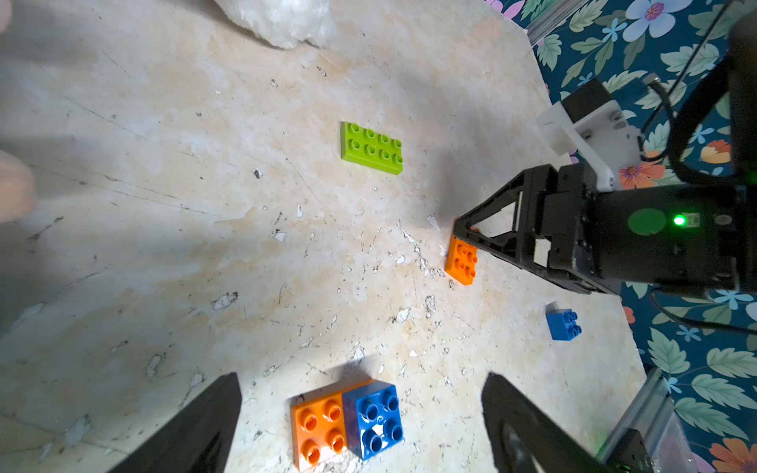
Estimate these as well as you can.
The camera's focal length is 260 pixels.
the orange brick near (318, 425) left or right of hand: Left.
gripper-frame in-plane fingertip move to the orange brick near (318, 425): 2.9 centimetres left and 8.4 centimetres down.
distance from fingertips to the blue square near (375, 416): 8.6 centimetres.
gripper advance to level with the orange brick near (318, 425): 3.5 centimetres.
